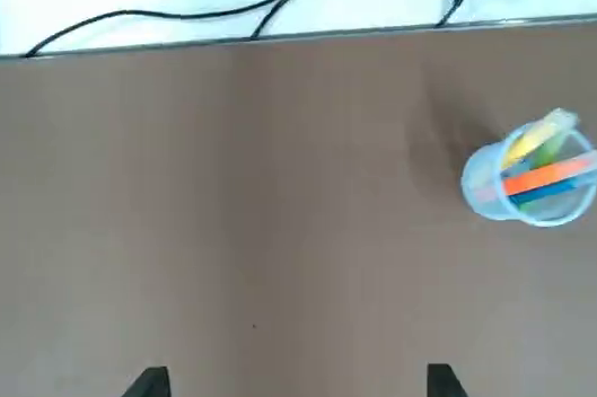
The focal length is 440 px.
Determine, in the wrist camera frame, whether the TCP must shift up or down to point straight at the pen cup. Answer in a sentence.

In the wrist camera image, pointing straight at the pen cup requires the gripper to move up.

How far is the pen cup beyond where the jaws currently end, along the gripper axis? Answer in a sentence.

Only counting the approach direction, the pen cup is forward of the fingertip plane by 27.1 centimetres.

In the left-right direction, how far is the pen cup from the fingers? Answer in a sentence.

The horizontal offset in the image from the tool tip to the pen cup is 15.6 centimetres to the right.

